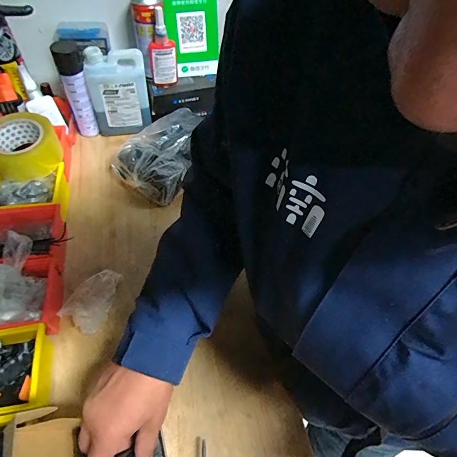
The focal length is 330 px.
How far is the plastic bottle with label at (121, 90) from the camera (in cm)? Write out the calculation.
Edge pixels: (96, 46), (110, 135)
Real span ≈ 19.6 cm
Span in pixels = √((110 − 96)² + (135 − 46)²) = 90 px
Distance from the camera = focal length × real span / span in pixels = 330 × 19.6 / 90 = 71.9 cm
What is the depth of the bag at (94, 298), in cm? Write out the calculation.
Edge pixels: (116, 272), (74, 326)
Real span ≈ 10.8 cm
Span in pixels = √((116 − 74)² + (326 − 272)²) = 68 px
Distance from the camera = focal length × real span / span in pixels = 330 × 10.8 / 68 = 52.4 cm
